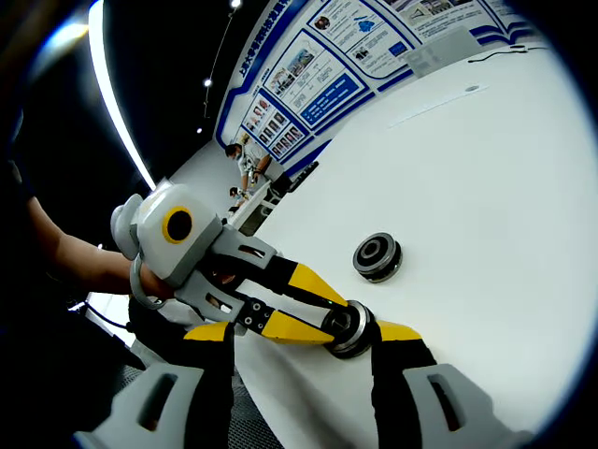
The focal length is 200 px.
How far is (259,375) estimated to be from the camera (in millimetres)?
170

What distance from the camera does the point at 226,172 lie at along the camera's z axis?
4430 mm

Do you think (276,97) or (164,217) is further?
(276,97)

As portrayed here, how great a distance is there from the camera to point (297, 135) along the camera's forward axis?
2.88 m

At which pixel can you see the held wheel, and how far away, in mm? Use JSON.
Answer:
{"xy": [353, 329], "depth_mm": 119}

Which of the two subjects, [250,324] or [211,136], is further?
[211,136]

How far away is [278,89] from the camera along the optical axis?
7.456 ft

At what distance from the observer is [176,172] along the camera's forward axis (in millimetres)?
3981

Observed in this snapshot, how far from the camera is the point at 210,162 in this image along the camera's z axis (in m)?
4.30

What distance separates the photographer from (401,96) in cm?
58.4

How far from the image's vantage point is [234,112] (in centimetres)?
311.7

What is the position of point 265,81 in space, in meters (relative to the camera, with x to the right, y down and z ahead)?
(-0.536, -2.166, 2.239)

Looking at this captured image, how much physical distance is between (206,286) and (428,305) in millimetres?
165

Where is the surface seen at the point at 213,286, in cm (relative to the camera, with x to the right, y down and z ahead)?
(-7.0, 4.3, 14.1)

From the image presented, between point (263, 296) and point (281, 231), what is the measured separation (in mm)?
195

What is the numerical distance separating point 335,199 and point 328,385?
30.0cm

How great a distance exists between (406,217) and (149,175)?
430.7cm
